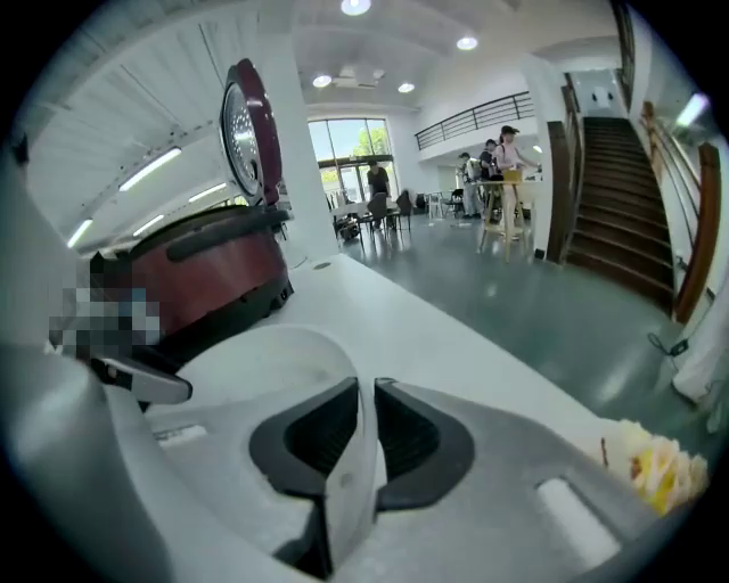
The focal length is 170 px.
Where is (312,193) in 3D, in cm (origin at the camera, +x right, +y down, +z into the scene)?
(-38.9, -72.4, 110.9)

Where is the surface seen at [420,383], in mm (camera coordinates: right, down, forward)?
(52, 87, 149)

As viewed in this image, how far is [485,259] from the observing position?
5.345 feet

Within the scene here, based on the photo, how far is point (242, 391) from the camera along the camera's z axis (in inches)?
5.95

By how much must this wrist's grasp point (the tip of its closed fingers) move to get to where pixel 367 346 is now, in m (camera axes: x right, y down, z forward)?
(0.008, 0.014, 0.099)

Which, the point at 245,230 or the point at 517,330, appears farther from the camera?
the point at 517,330

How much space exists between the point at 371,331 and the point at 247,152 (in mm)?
420

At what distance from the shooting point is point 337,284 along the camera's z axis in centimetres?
38.9

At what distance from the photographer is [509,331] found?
81.5 cm

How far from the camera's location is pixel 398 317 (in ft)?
0.807

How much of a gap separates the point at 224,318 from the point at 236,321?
19 mm

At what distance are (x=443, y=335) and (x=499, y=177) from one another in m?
1.743

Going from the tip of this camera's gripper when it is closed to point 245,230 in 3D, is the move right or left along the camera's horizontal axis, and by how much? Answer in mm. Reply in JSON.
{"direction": "left", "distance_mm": 162}

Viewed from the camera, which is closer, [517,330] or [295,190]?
[517,330]

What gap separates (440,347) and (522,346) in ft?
3.108

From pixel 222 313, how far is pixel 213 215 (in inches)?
5.34

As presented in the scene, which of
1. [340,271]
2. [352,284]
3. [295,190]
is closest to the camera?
[352,284]

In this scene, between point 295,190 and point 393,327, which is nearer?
point 393,327

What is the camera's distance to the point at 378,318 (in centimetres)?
25.1

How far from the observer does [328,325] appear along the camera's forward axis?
25.7 centimetres

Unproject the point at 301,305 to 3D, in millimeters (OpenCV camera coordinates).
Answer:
(-128, 25, 323)

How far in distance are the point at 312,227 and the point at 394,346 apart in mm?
1244

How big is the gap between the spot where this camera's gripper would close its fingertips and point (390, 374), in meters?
0.073

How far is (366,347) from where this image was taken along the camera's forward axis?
0.205 m

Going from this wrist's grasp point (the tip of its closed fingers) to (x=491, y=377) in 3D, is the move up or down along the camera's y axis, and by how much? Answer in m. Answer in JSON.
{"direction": "down", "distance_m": 0.029}

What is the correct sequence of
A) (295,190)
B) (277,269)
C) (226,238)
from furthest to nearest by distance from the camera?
(295,190), (277,269), (226,238)

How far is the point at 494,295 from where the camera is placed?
3.646 ft
